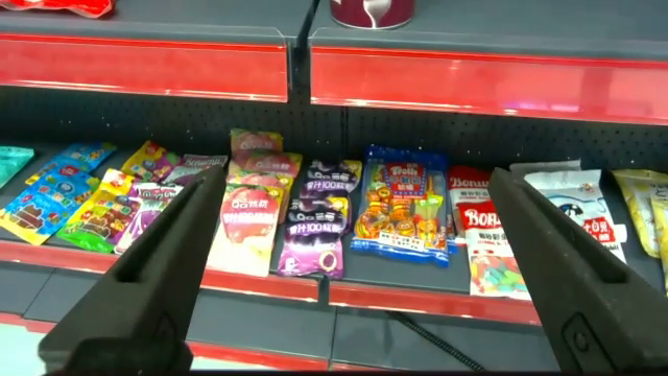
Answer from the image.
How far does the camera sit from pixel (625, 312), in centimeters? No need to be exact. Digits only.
7
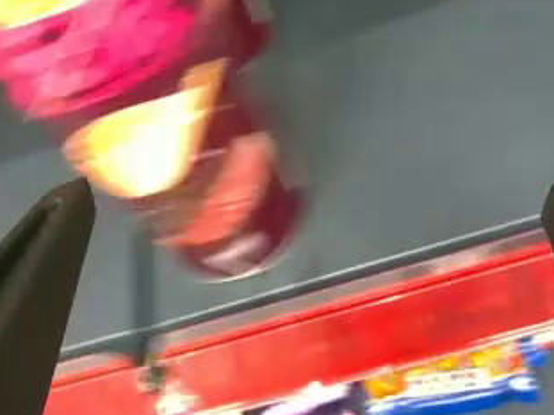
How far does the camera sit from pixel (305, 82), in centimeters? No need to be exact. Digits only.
30
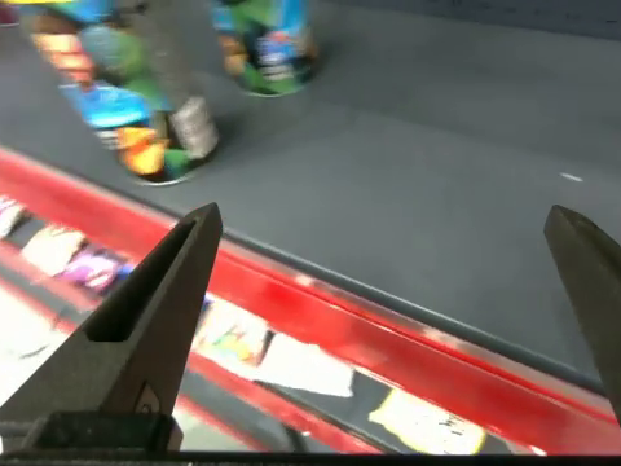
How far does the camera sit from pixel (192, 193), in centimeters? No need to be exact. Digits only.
28
